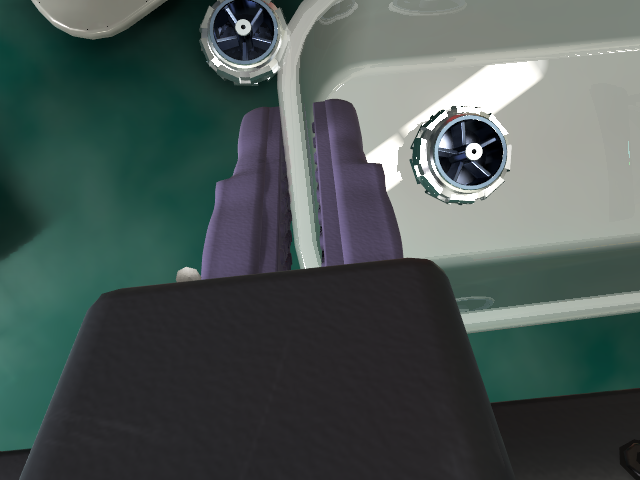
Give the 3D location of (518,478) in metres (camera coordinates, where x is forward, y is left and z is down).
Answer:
(0.057, -0.019, 0.023)

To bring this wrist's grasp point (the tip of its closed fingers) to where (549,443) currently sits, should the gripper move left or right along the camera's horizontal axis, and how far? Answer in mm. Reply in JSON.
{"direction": "right", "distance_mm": 28}

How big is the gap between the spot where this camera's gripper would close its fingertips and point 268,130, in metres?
0.019

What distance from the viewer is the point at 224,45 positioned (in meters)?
0.204

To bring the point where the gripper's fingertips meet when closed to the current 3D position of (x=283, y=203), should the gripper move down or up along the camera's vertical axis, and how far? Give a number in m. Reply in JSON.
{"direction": "down", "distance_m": 0.022}

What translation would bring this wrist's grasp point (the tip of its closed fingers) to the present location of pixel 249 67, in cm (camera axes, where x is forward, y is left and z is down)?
(3.3, 1.8, -2.7)

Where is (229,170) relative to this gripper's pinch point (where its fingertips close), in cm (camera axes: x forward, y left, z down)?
(5.3, 2.8, 0.5)

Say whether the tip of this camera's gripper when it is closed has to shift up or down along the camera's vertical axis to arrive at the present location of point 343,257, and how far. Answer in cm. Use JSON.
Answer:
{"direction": "down", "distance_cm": 3.3}

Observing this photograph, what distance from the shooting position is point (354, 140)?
14.1 centimetres

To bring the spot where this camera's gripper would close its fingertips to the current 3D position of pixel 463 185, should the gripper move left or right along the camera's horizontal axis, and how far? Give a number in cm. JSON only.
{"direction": "right", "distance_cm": 4.8}

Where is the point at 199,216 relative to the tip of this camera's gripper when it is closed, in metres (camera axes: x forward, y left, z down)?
(0.053, 0.039, 0.021)

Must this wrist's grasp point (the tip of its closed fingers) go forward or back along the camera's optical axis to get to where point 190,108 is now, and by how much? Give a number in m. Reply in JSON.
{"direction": "forward", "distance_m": 0.051}

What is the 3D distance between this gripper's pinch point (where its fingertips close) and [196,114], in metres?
0.067

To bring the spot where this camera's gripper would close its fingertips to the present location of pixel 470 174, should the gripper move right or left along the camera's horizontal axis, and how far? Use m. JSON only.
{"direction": "right", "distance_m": 0.054}

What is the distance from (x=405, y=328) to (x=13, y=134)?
8.25 inches

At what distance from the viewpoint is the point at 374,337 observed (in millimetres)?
44

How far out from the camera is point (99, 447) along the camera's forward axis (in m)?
0.039

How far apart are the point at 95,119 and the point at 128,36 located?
3.2 centimetres

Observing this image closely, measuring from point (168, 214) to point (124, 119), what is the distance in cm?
3.7

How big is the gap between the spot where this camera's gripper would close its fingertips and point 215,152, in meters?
0.062
